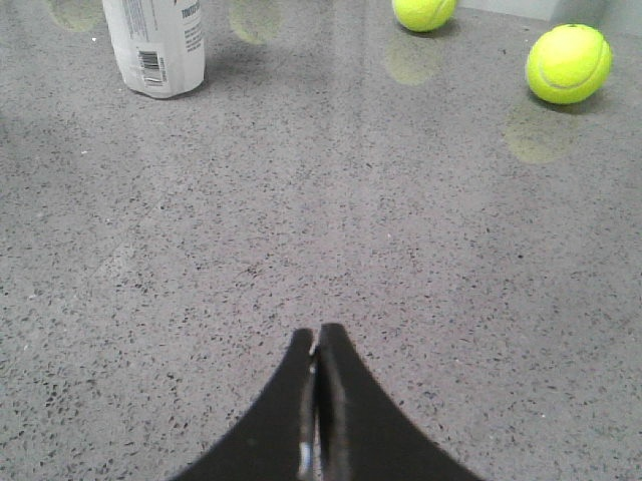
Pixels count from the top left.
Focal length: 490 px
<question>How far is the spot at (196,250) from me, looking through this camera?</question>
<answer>30.4 cm</answer>
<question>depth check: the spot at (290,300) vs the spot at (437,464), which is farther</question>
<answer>the spot at (290,300)</answer>
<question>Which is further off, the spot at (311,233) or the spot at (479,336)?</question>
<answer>the spot at (311,233)</answer>
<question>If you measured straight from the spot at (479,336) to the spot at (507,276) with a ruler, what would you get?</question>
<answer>5.2 cm</answer>
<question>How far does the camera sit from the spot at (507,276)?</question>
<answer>30.2 cm</answer>
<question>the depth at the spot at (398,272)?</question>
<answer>30.0 cm</answer>
